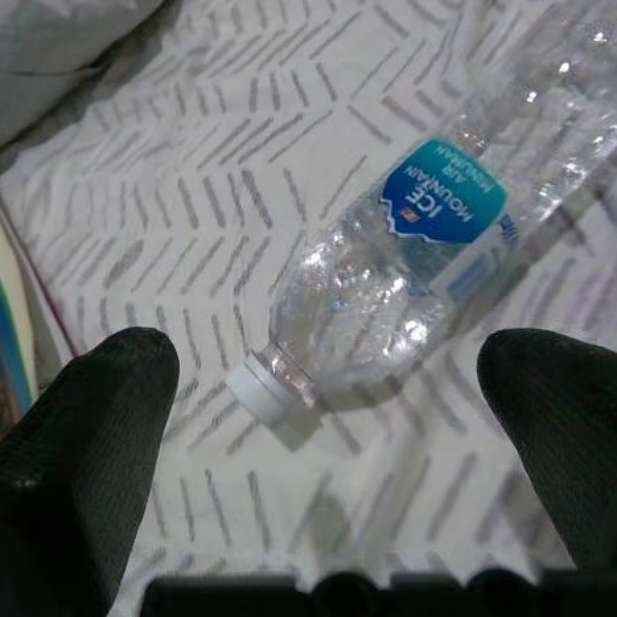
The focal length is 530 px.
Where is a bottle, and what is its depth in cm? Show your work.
Position in the image: (358, 270)
Opposite edges: (399, 161), (502, 267)
Apparent span = √((502 − 399)² + (267 − 161)²) = 148 px
Physical span ≈ 5.7 cm
Distance from the camera = focal length × physical span ÷ apparent span = 530 × 5.7 ÷ 148 = 20.4 cm
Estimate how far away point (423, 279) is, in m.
0.199
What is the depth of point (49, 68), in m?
0.327
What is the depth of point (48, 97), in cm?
33.9
